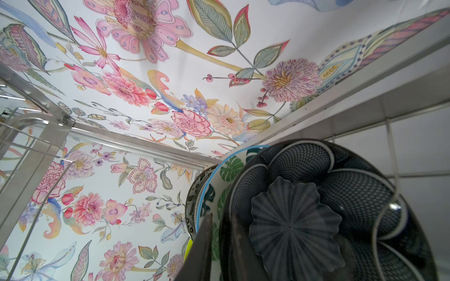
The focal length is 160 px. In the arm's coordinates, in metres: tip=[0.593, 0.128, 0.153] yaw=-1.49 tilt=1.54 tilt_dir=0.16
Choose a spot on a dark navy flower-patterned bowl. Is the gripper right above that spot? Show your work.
Dark navy flower-patterned bowl: at (292, 226)
Spot straight below the gripper: (312, 246)
Gap right in the image ≈ 0.000 m
Gap up in the image ≈ 0.011 m
Image right, in the arm's axes = (cos(yaw), sin(yaw)) = (cos(-1.49), sin(-1.49)) = (0.081, -0.997)
Image up, in the arm's axes = (-sin(yaw), cos(yaw)) = (0.997, 0.081)
Move = gap right × image right + gap up × image up = 0.000 × (0.081, -0.997) + 0.011 × (0.997, 0.081) = (0.011, 0.001) m
Goal = tip + move = (0.593, 0.128) + (0.011, 0.001) = (0.604, 0.129) m
Distance to move = √(0.011² + 0.001²) = 0.011 m
Lined up (within 0.02 m)? 0.011 < 0.02, so yes
